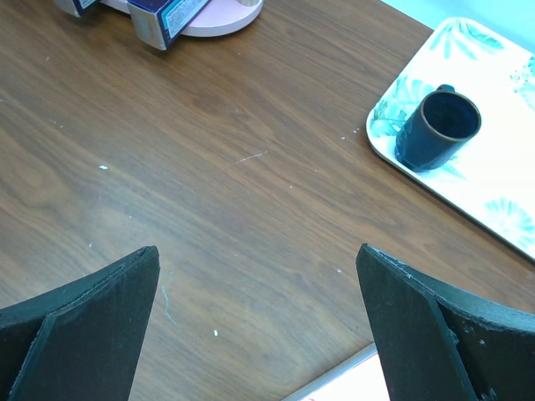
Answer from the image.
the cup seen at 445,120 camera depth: 380 mm
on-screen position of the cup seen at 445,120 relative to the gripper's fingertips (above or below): above
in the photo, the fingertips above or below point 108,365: above
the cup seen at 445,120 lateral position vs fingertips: right 206 mm
